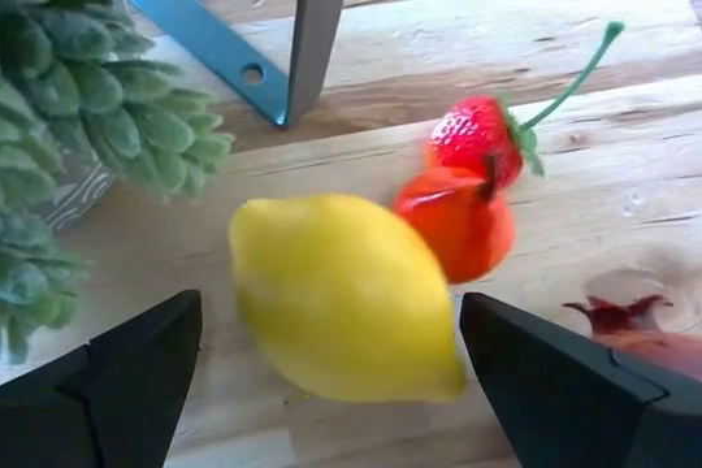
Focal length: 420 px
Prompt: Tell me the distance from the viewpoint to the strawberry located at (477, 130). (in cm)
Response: Roughly 12.1 cm from the viewpoint.

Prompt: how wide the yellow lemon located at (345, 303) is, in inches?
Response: 1.9 in wide.

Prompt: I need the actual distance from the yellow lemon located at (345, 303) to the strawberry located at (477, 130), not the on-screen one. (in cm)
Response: 6.9 cm

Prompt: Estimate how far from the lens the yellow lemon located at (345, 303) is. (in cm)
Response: It's 8.9 cm away.

